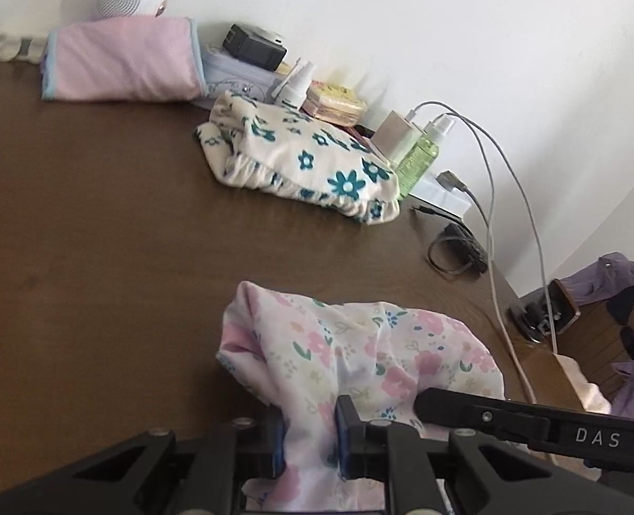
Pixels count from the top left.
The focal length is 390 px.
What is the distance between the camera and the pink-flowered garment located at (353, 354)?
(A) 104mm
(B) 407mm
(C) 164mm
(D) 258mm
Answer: (C) 164mm
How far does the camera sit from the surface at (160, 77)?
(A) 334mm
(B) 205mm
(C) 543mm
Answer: (A) 334mm
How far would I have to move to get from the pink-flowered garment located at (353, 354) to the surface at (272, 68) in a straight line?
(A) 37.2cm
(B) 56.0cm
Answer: (A) 37.2cm
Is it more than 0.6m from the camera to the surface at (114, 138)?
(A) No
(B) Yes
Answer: (A) No
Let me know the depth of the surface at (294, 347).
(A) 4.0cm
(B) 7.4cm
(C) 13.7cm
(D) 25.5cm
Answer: (C) 13.7cm
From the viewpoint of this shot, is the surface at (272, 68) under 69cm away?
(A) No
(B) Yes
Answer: (B) Yes
